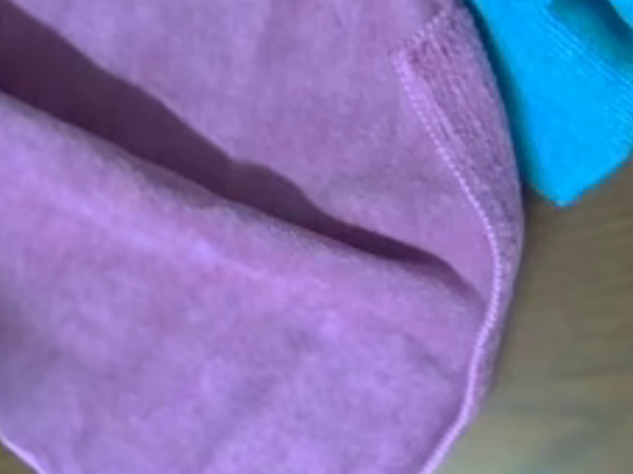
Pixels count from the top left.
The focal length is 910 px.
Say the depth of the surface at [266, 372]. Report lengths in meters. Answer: It's 0.354 meters away.
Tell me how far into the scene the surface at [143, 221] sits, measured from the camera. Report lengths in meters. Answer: Approximately 0.349 meters.
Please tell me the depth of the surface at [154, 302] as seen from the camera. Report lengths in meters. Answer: The surface at [154, 302] sits about 0.368 meters away.
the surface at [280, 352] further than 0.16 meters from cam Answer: Yes
